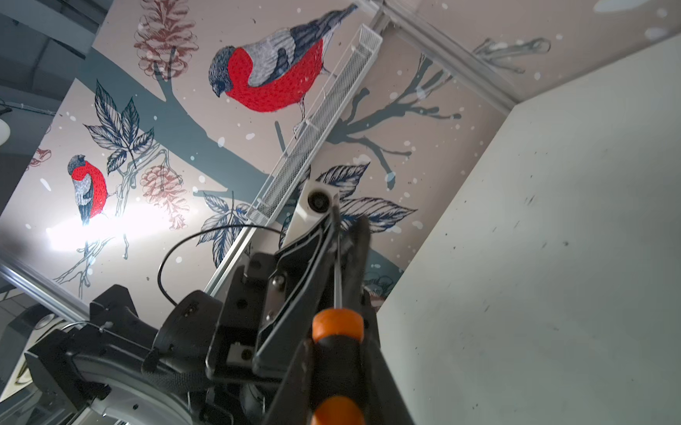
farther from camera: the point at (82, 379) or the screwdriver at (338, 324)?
the point at (82, 379)
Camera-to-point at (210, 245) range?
around 693mm
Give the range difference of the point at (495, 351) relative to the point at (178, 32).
around -349mm
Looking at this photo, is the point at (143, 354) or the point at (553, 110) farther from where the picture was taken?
the point at (553, 110)
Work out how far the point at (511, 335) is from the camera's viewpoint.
around 275mm
